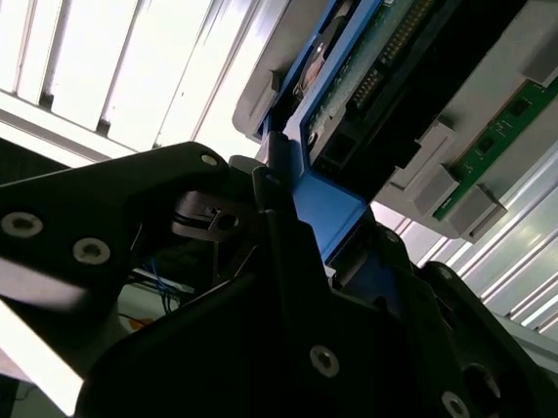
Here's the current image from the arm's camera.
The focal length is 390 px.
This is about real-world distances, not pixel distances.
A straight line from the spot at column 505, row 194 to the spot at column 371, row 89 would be 24.8 cm long.
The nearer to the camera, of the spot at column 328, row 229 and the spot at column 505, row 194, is the spot at column 328, row 229.
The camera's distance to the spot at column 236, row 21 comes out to 23.4 cm.
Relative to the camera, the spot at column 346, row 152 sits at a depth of 11.2 cm.
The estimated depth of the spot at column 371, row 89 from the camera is 10.4 cm.
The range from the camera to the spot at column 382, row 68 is 10.1 cm.
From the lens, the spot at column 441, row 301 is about 11.2 cm away.
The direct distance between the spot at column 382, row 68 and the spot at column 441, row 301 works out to 6.8 cm.
